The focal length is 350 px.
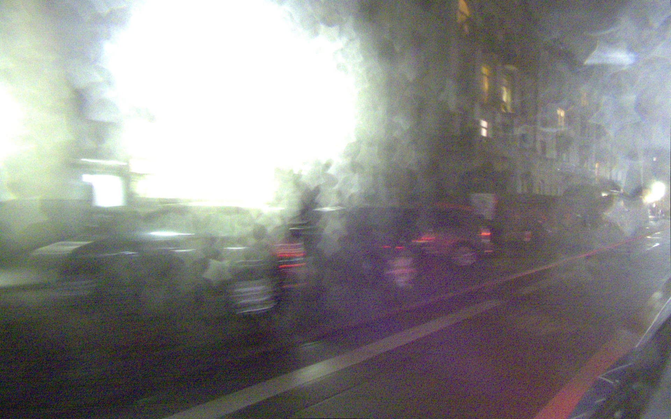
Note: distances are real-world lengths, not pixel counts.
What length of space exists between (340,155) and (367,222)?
45.7 ft

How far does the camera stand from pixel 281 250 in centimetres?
457

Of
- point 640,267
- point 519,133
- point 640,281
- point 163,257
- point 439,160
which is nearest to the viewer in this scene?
point 163,257

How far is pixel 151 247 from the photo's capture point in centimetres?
462

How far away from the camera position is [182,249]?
4.65 m

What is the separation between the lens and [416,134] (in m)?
19.6

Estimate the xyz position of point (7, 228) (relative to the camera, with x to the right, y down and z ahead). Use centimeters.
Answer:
(-812, 56, 872)

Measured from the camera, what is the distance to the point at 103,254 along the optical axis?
472cm

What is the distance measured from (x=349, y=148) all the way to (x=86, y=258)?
53.9ft

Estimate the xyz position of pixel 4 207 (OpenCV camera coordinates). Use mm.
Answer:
(-8118, 50, 8630)

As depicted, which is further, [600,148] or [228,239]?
[600,148]

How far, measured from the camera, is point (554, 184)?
3355cm

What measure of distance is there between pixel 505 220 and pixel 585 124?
35327 millimetres

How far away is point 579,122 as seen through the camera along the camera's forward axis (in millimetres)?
38461

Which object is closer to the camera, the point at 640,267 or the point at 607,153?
the point at 640,267

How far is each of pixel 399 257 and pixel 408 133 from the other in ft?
45.3

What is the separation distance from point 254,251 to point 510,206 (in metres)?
12.6

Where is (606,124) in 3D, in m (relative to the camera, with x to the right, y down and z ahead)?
(37.01, -10.43, 46.55)

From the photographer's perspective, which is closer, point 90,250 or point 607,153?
point 90,250

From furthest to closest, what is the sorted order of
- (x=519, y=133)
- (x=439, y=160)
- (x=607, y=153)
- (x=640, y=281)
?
(x=607, y=153), (x=519, y=133), (x=439, y=160), (x=640, y=281)

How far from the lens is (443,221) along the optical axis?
28.1 ft

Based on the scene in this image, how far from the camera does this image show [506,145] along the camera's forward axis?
74.0 ft

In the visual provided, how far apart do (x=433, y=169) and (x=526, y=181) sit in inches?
553
